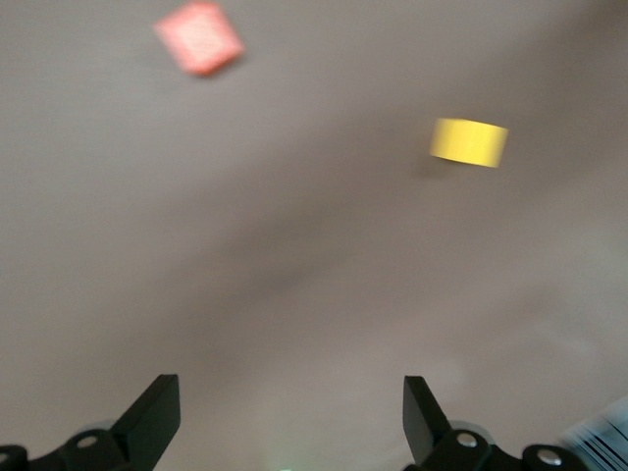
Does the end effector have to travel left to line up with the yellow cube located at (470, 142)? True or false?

False.

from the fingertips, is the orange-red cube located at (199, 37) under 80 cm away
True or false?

True.

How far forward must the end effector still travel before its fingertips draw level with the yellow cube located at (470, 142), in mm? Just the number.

320

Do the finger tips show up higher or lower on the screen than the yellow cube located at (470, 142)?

Lower.

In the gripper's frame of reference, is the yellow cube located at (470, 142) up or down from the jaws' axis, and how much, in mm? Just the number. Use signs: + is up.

155

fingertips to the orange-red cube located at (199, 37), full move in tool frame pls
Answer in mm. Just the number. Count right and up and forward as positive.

-104, 239, 223

